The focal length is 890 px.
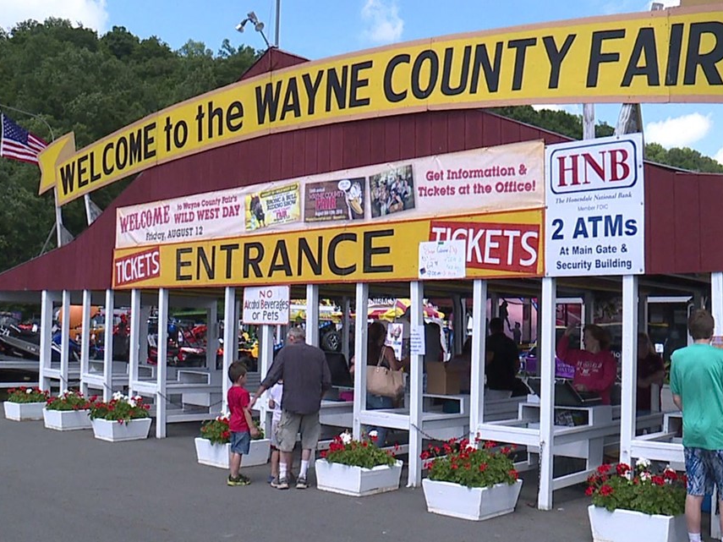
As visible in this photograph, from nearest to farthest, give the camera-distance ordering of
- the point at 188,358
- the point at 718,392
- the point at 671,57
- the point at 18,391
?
the point at 718,392
the point at 671,57
the point at 18,391
the point at 188,358

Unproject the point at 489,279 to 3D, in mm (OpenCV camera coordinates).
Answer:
(1371, 91, 9514)

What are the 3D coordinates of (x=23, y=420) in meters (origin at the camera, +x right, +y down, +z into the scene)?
(-6.13, 2.71, 16.12)

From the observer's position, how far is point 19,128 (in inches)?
747

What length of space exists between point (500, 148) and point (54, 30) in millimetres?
60650

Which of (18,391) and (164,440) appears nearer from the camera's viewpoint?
(164,440)

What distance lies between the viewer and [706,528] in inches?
313

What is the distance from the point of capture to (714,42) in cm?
798

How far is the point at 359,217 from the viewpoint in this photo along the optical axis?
418 inches

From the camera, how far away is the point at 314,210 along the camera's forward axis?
11.2 m

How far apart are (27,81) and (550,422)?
44.0m

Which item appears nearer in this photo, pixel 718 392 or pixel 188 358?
pixel 718 392

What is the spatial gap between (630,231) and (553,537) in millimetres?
2830

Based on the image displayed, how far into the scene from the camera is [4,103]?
1737 inches

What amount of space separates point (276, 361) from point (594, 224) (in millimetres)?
3724

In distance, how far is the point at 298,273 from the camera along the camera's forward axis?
11350mm

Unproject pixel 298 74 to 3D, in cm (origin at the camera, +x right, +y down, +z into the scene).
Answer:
(-80, -252, 1138)

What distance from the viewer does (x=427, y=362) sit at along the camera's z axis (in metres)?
11.5

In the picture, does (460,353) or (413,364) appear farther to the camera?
(460,353)

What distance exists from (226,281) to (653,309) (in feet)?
25.8

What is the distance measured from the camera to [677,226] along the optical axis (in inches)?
309

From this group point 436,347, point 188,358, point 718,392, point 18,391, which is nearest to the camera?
point 718,392

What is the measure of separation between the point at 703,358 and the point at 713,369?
0.35 ft
